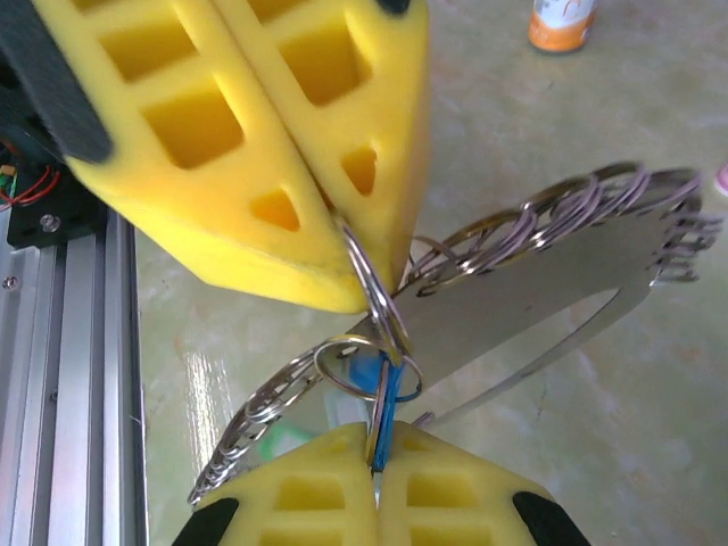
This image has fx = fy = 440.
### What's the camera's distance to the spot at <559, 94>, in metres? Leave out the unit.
0.367

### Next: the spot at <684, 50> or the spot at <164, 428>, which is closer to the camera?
spot at <164, 428>

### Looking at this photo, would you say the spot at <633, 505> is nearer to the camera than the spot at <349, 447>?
no

